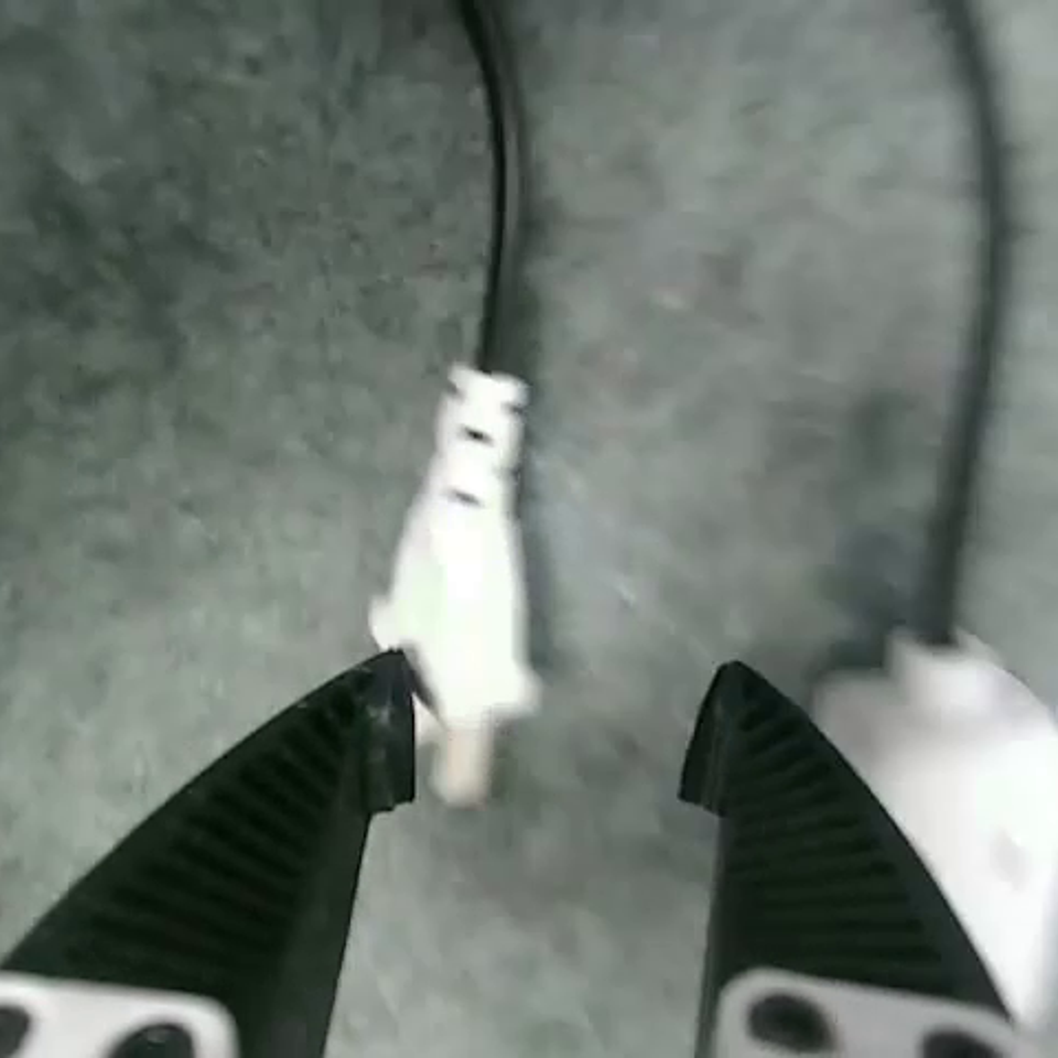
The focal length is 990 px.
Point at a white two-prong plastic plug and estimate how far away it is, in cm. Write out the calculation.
Pixel: (450, 611)
Edge pixels: (391, 587), (524, 582)
Size in pixels = √((524 − 391)² + (587 − 582)²) = 133 px
Actual size ≈ 1.7 cm
Depth = focal length × actual size ÷ size in pixels = 990 × 1.7 ÷ 133 = 12.7 cm
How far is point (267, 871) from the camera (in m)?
0.091
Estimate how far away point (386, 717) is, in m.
0.113
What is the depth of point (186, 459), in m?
0.123
